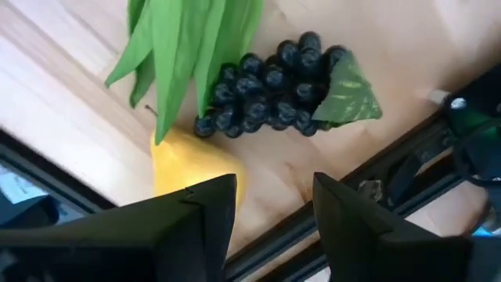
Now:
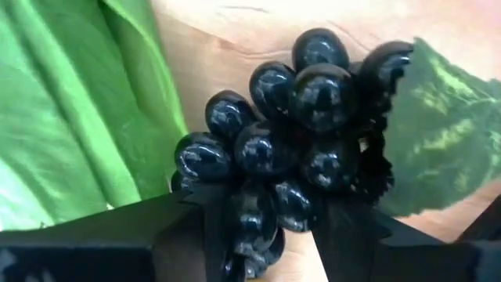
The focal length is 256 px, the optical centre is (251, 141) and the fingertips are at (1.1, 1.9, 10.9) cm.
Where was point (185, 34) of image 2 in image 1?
[268, 1]
